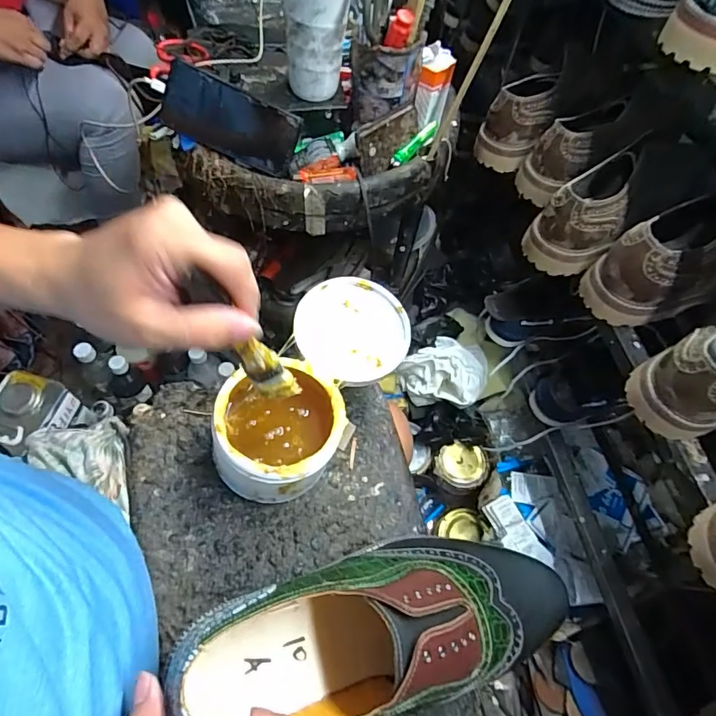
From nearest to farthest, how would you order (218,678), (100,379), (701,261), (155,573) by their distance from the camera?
(218,678), (155,573), (701,261), (100,379)

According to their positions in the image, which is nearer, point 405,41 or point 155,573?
point 155,573

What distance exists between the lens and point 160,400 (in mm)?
431

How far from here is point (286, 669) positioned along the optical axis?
0.32m

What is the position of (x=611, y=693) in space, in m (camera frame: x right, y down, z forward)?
(0.345, 0.457, 0.658)

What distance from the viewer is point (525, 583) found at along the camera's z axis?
1.243 feet

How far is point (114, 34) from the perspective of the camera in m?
0.89

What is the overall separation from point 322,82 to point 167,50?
0.27 meters

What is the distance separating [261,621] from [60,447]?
0.25 metres

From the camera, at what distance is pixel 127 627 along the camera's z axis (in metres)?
0.29

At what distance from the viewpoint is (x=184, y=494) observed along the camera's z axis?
0.40m

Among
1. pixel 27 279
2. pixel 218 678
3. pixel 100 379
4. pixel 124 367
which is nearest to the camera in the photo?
pixel 27 279

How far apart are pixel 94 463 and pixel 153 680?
0.21 metres

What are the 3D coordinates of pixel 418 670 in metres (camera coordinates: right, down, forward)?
(0.034, 0.176, 0.267)

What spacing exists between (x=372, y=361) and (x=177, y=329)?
0.689 feet

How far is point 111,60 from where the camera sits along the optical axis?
82.4 centimetres

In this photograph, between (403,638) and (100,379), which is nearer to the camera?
(403,638)

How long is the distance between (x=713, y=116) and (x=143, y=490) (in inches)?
22.65

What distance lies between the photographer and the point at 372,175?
56.7cm

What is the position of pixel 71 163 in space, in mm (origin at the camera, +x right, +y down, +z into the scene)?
(-595, -406, 926)

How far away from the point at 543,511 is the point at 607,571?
0.500 feet

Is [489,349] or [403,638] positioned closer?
[403,638]

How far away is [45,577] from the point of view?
25.2cm
